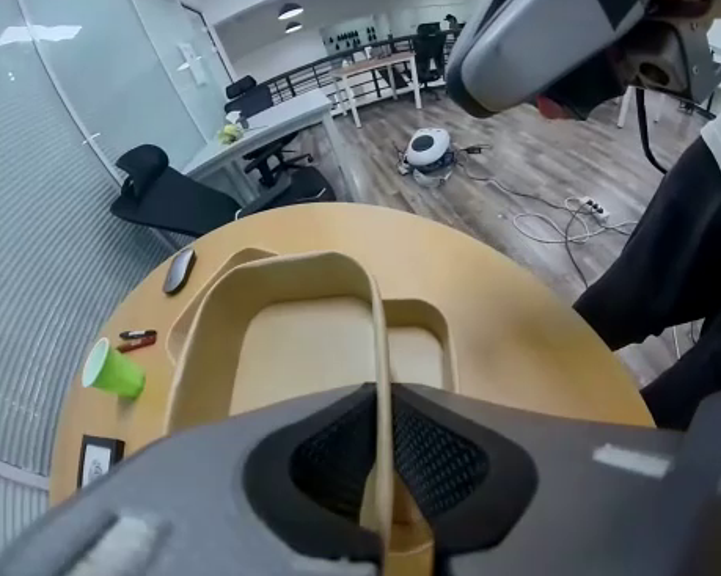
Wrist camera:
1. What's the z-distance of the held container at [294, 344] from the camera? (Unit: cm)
15.7
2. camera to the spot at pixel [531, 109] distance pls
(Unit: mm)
1972
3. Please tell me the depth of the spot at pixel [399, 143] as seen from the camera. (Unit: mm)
2120
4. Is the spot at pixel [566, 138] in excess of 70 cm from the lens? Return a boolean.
true
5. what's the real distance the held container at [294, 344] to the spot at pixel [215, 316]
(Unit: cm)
5.9
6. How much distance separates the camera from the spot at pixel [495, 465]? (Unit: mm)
45
